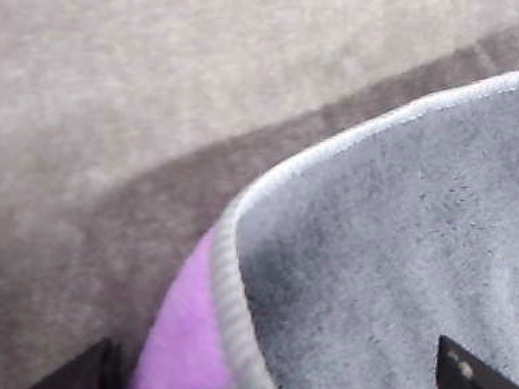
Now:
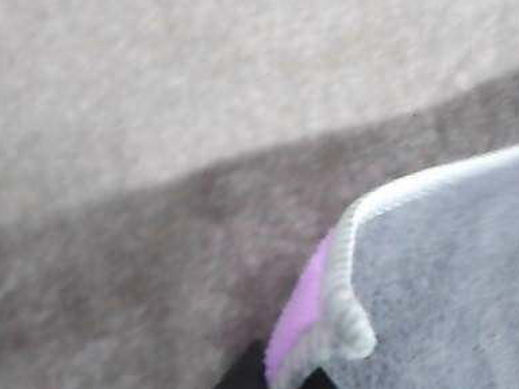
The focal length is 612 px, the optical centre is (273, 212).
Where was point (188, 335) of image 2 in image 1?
[44, 349]
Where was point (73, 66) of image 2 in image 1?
out of view
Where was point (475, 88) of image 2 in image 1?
[364, 74]
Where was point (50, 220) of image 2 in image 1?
out of view
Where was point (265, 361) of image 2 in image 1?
on the gripper
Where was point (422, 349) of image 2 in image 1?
[317, 344]
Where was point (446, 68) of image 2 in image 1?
[331, 52]
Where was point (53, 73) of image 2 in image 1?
out of view
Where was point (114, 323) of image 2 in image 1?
out of view
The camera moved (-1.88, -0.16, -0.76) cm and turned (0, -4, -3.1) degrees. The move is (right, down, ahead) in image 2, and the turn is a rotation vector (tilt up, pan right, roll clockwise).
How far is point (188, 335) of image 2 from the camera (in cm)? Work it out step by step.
Same point in image 1: (44, 349)
Lens distortion: small
Without the rotation = (44, 349) rotated by (0, 4, 3.1) degrees = (85, 335)
Shift in x = 85 - 188 = -103 px
Pixels from centre = 85 - 273 = -188 px
Depth = (focal length · move right - pixels from centre · move ahead) / shift = (612 · (-1.88) - (-188) · (-0.76)) / (-103) = (-1150.56 - 142.88) / (-103) = -1293.44 / (-103) = 12.6 cm
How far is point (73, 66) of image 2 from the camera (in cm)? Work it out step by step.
Same point in image 1: out of view, so can't triangulate
Estimated depth ≈ 11.7 cm
